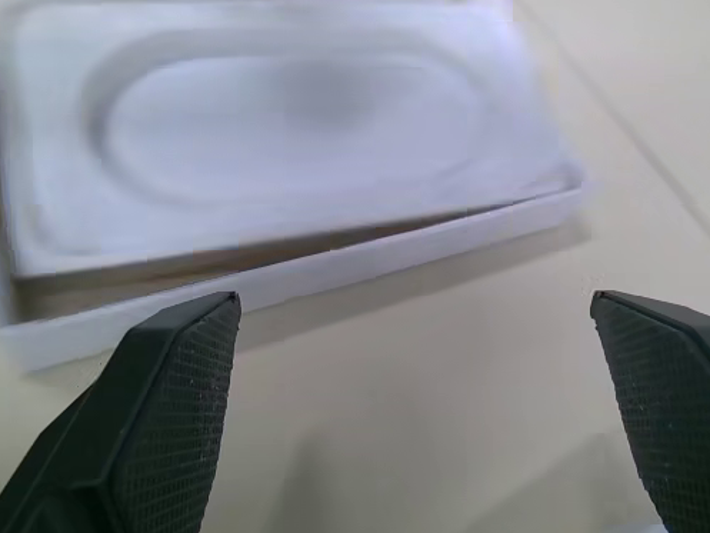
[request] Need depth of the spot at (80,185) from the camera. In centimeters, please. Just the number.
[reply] 14.3
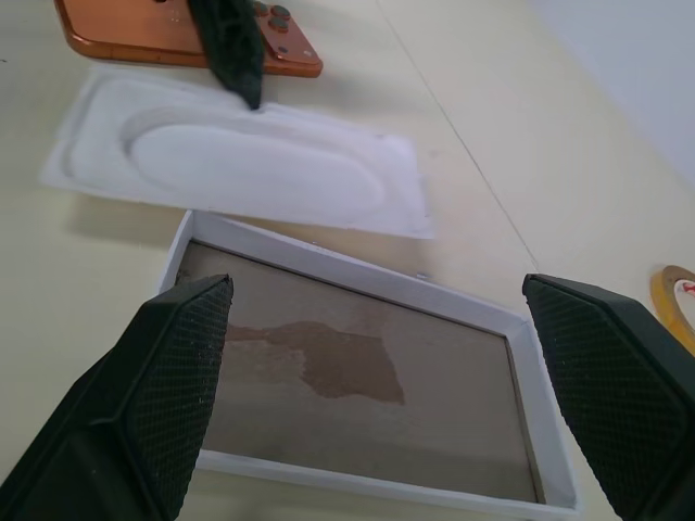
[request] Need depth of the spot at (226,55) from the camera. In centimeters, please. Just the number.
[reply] 24.9
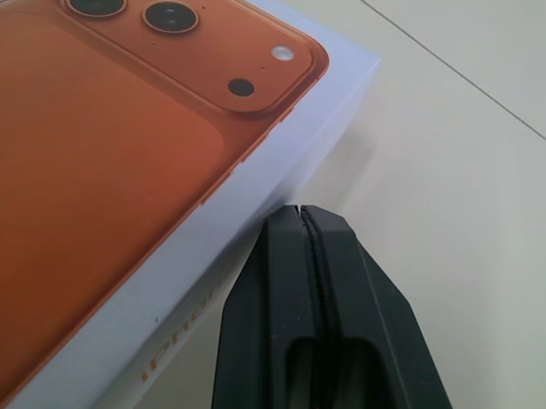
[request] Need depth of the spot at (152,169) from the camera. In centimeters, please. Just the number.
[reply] 7.9
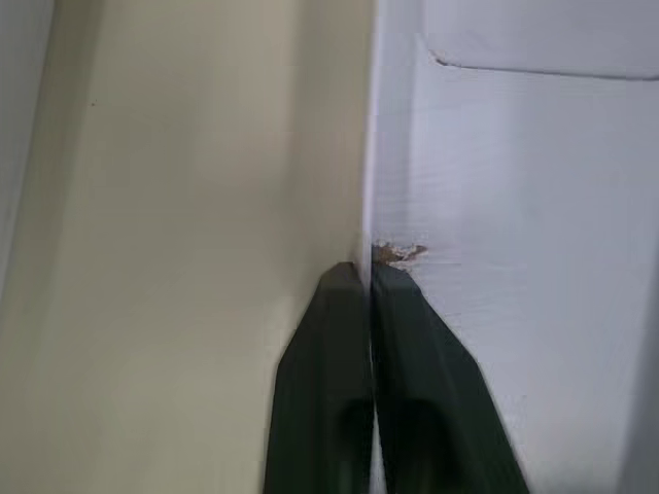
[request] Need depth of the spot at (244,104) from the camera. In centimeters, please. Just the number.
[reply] 11.1
